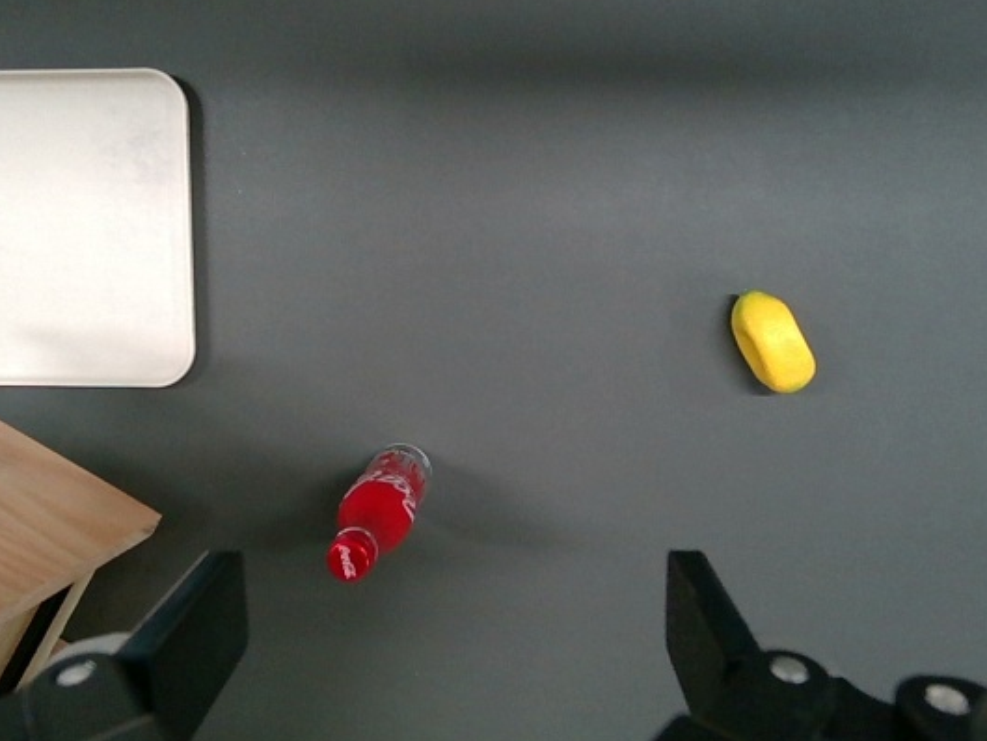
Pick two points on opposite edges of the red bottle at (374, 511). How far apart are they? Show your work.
Actual span ~ 4.8 cm
Endpoints: (349, 494), (406, 532)
Apparent span = sqrt((406 - 349)**2 + (532 - 494)**2) = 69 px
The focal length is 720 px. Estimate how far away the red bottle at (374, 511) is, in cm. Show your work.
Depth = focal length * actual span / apparent span = 720 * 4.8 / 69 = 50.1 cm
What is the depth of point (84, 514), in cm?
42.1
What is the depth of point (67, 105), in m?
0.608
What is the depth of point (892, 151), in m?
0.589
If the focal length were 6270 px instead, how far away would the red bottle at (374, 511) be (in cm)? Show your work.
Depth = focal length * actual span / apparent span = 6270 * 4.8 / 69 = 436.2 cm
